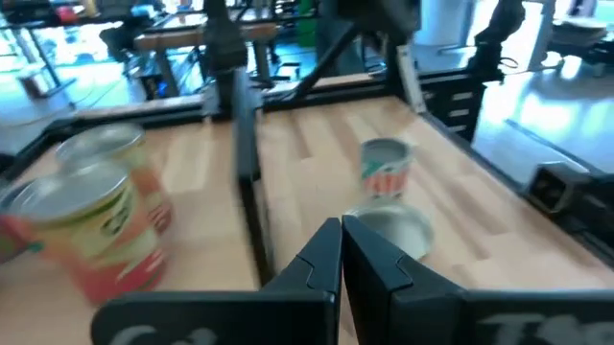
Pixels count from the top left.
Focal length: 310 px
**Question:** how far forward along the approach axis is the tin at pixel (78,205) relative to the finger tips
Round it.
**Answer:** about 3 in

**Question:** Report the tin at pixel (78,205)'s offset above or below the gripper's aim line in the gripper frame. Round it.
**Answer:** 1 in down

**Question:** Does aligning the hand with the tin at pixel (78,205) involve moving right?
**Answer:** no

